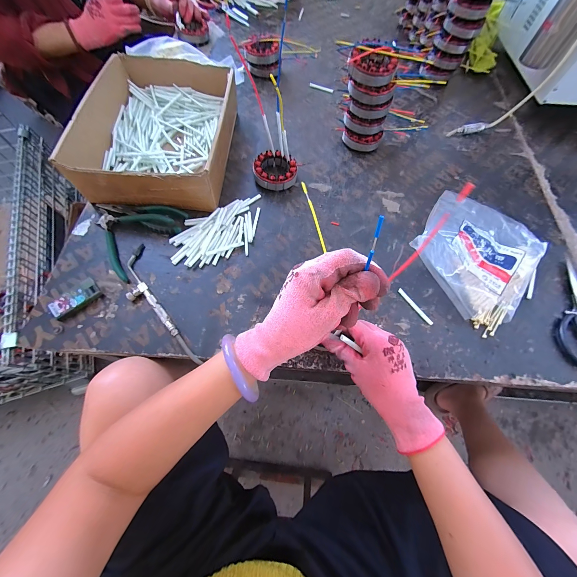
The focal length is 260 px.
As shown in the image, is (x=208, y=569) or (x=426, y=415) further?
(x=208, y=569)

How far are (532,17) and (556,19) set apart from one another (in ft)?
0.61

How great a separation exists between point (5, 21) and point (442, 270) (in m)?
1.08

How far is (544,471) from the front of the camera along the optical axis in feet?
2.62

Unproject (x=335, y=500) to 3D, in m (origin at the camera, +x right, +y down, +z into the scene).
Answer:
(0.082, 0.373, 0.450)

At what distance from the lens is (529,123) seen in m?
0.63

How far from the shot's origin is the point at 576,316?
420 millimetres

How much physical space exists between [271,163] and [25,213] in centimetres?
71.4

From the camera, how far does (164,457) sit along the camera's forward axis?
9.72 inches

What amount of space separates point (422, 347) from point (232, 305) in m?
0.30

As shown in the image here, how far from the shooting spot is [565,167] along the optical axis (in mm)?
580

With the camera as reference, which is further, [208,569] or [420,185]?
[420,185]

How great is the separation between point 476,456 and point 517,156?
0.66 metres

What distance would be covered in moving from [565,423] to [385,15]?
1.48 m

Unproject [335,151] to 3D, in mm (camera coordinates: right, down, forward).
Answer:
(104, -306, 570)

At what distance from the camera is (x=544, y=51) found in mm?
547

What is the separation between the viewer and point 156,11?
73.1 centimetres

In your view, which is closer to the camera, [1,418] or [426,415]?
[426,415]

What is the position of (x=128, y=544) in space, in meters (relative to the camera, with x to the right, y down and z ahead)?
(-0.182, 0.292, 0.291)

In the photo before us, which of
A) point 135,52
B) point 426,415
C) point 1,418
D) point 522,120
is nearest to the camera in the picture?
point 426,415

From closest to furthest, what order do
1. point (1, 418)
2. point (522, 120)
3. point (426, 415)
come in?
point (426, 415)
point (522, 120)
point (1, 418)

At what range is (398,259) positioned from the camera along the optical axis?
458mm

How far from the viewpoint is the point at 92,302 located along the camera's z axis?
39.0cm
